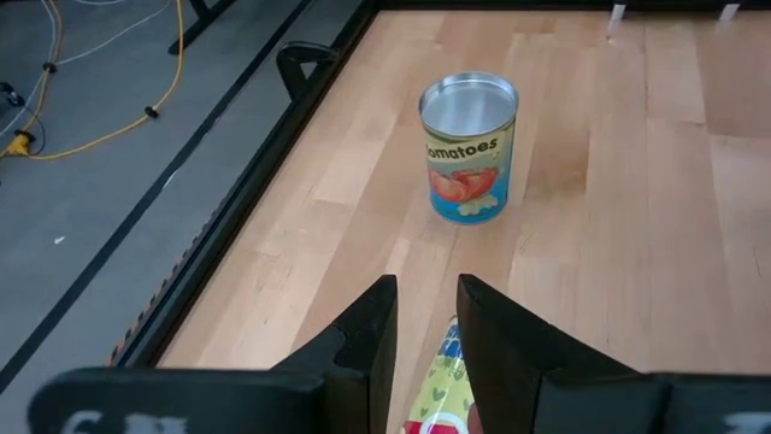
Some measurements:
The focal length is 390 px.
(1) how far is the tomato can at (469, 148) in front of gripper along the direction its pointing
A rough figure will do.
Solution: 16 centimeters
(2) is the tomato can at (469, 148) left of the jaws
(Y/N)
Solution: N
